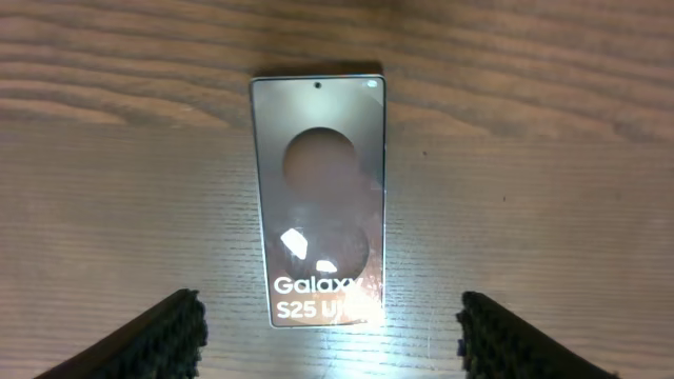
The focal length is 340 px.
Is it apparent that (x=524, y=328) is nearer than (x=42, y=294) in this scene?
Yes

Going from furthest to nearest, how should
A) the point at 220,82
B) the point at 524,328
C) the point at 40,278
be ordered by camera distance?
the point at 40,278
the point at 220,82
the point at 524,328

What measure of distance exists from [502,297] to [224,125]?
220mm

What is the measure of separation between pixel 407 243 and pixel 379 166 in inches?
2.30

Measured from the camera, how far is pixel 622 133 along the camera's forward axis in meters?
0.214

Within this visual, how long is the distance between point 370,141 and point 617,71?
15.6 centimetres

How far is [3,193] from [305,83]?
0.195m

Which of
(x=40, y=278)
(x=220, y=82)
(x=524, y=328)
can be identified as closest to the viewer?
(x=524, y=328)

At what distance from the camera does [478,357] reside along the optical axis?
0.296ft

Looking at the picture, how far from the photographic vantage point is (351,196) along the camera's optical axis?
209 millimetres

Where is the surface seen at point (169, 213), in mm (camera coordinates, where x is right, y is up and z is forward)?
(-107, -14, 213)

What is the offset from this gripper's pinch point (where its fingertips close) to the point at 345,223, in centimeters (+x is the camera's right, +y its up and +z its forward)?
(0.5, 1.3, 11.9)

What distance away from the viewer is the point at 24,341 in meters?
0.231

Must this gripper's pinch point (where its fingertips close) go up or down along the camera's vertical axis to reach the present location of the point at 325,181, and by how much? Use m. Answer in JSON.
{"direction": "up", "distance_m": 0.039}

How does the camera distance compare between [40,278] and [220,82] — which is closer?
[220,82]

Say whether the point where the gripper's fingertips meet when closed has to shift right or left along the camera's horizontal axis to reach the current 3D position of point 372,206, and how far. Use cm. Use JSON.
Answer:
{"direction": "right", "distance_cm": 2.1}

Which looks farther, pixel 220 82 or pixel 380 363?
pixel 380 363

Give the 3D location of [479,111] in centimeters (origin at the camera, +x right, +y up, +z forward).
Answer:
(8.5, 4.8, 20.7)

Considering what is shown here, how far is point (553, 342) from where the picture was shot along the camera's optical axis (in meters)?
0.066

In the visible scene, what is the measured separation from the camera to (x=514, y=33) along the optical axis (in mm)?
196

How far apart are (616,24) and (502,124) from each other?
0.275 feet

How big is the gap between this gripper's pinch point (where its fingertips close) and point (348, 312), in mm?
140

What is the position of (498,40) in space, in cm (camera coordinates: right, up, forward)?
(9.2, 8.7, 19.7)

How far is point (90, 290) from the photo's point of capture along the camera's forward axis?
0.735ft

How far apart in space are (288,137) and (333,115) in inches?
1.13

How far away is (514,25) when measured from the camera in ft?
0.640

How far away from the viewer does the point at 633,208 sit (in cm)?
22.9
